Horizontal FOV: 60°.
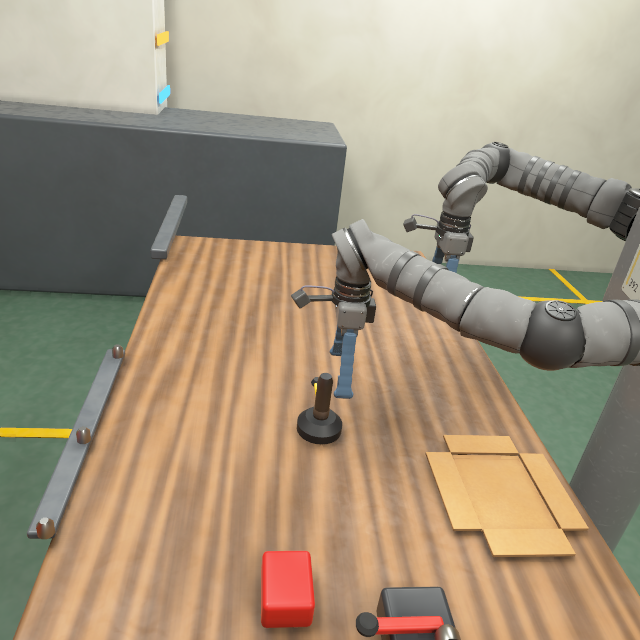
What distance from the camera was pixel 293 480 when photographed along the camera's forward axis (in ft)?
3.217

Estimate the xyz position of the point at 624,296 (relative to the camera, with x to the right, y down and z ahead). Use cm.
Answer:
(63.8, -4.9, 116.1)

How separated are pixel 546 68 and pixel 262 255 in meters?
2.688

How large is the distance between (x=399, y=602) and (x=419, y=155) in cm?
334.3

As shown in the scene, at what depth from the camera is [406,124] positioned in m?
3.578

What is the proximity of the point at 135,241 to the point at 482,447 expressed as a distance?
2411 millimetres

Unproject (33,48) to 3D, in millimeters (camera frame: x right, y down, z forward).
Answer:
(-1443, -1367, 2791)

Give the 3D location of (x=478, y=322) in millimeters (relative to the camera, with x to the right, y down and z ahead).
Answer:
(224, 4, 784)

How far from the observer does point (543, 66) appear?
3.477 m

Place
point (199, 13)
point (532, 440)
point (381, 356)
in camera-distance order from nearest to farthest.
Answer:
1. point (532, 440)
2. point (381, 356)
3. point (199, 13)

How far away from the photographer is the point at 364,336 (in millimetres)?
1440

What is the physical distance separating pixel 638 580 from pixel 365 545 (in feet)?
4.869

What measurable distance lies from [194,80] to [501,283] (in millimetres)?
2412

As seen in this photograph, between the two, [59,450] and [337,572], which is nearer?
[337,572]

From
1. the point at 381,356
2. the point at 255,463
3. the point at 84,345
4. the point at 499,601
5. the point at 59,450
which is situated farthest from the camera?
the point at 84,345

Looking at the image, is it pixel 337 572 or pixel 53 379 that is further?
pixel 53 379

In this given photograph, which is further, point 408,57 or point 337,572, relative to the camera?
point 408,57

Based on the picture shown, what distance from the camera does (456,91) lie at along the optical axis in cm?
350.4

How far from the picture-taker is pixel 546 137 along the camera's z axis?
3703mm

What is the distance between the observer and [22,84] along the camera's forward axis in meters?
2.867

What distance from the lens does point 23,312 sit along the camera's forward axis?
2903mm

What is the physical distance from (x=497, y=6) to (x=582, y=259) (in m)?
1.914

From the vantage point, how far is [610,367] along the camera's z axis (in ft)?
9.980
